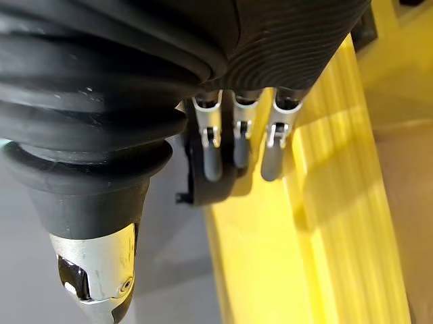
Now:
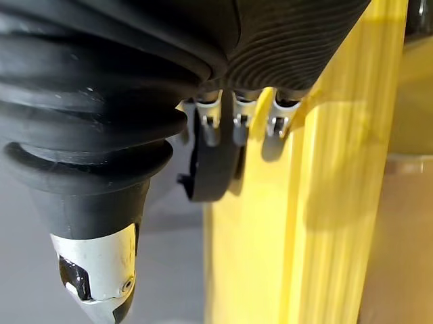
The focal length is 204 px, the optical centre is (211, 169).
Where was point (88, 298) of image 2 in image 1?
on the gripper
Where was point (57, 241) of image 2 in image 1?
on the gripper
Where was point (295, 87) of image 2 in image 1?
on the gripper
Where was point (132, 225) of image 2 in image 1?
on the gripper
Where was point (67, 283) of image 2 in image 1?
on the gripper
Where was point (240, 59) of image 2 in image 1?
on the gripper
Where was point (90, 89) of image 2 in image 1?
on the gripper
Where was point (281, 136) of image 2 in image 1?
moved
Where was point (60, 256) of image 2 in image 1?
on the gripper
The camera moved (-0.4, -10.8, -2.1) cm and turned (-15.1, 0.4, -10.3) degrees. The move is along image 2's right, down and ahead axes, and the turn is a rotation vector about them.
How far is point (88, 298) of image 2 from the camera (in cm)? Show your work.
Match in image 1: it moves with the camera, so can't triangulate
Estimated depth ~ 7.9 cm
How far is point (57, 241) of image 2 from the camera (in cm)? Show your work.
Match in image 1: it moves with the camera, so can't triangulate
Estimated depth ~ 6.6 cm
